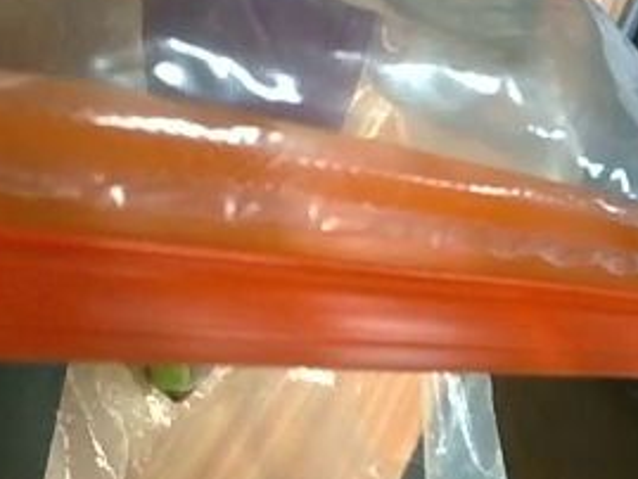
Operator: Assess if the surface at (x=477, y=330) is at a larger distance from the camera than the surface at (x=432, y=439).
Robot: Nope.
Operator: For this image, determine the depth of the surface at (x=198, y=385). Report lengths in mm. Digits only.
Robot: 183
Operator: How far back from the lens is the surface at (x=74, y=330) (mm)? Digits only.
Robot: 63
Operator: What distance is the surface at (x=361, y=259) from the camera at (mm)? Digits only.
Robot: 74
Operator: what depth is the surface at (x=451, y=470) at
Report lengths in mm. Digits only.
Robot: 271
